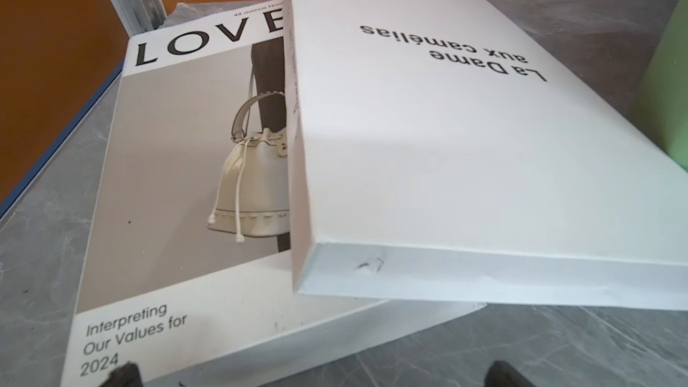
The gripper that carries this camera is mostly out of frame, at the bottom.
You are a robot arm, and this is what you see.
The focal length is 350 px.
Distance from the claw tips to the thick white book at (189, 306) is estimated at 2.5 inches.
